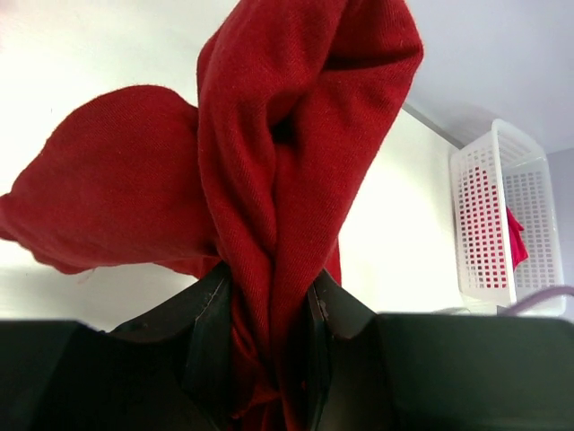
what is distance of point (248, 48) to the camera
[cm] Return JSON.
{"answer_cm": 8.9}

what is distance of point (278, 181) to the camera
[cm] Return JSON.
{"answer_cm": 9.9}

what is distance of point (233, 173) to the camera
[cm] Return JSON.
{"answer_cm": 9.5}

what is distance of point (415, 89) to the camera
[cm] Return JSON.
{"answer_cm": 61.9}

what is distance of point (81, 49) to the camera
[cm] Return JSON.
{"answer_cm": 31.0}

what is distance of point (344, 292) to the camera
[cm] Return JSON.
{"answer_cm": 9.9}

